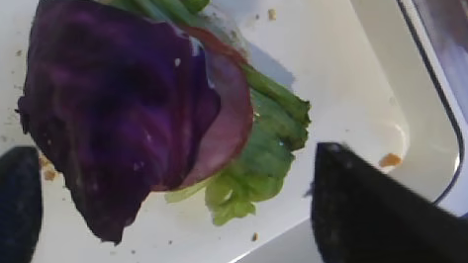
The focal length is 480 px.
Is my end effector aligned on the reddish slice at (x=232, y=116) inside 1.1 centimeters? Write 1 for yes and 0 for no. 0
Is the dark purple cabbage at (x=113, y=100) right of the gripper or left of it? left
